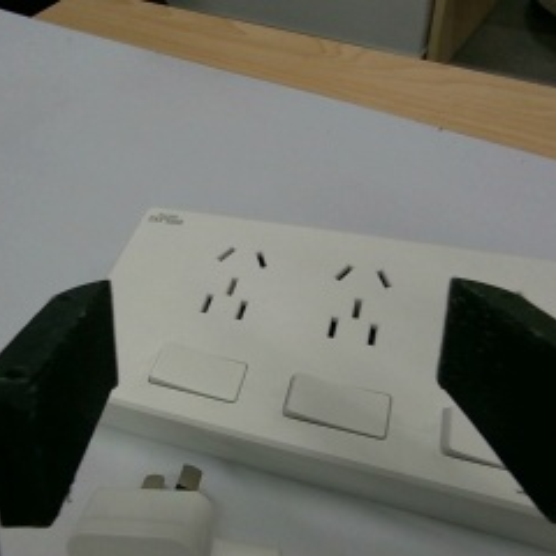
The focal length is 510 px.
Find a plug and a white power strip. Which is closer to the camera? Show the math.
Plug: pixel (149, 520), depth ≈ 12.4 cm
White power strip: pixel (281, 318), depth ≈ 16.7 cm
Depths: 12.4 < 16.7
Closer to the camera: plug
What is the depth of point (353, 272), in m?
0.175
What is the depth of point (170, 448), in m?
0.168
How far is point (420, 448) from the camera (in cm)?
13.5
